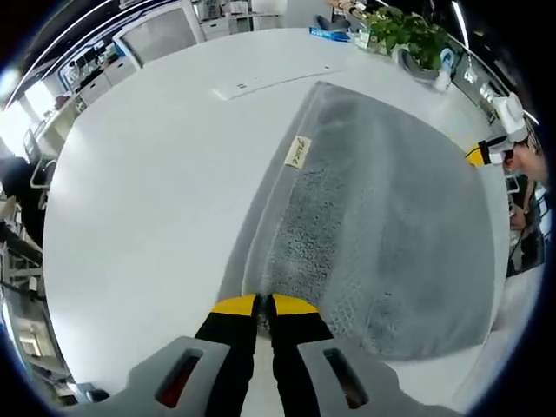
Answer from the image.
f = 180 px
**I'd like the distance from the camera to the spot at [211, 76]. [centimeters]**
approximately 27.5 centimeters

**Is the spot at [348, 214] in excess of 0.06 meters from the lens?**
yes

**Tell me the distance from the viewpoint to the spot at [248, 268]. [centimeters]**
approximately 12.2 centimeters

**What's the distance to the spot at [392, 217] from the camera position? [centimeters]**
approximately 13.4 centimeters

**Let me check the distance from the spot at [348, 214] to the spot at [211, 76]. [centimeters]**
approximately 35.2 centimeters

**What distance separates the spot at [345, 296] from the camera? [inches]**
approximately 4.3 inches

